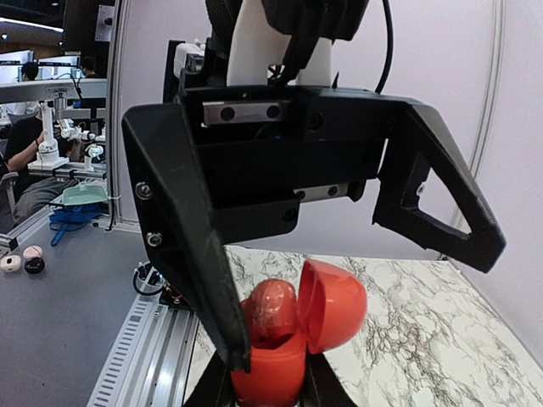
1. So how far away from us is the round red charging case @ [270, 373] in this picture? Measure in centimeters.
Approximately 6.2 cm.
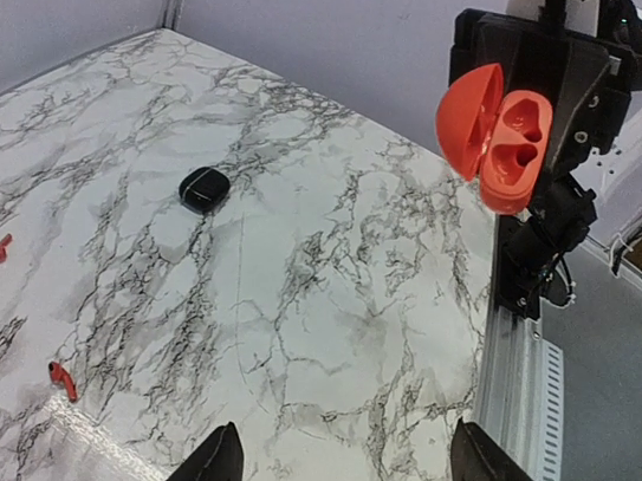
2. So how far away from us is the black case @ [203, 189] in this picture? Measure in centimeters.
Approximately 39.4 cm.
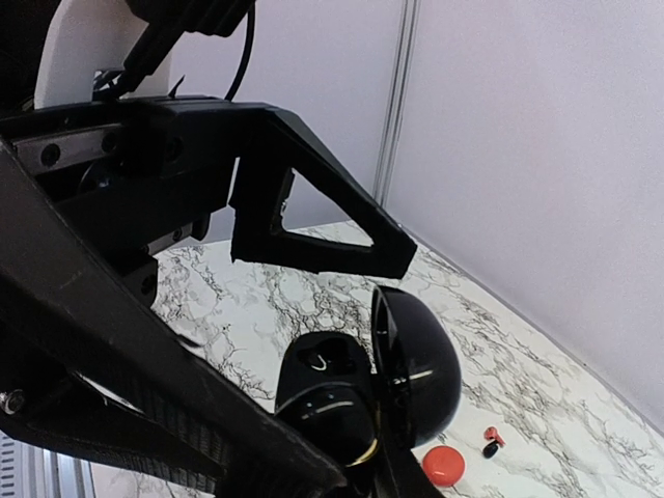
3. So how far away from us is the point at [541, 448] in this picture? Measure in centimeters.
Approximately 35.0 cm.
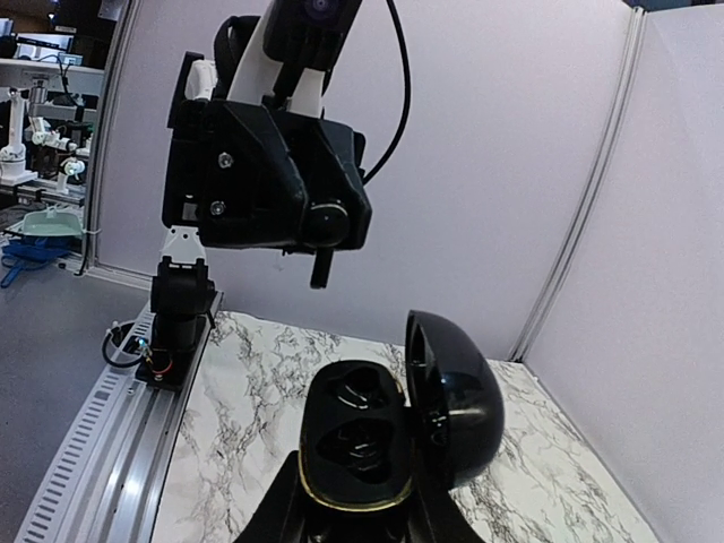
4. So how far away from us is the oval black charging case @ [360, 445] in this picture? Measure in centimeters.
Approximately 7.9 cm.
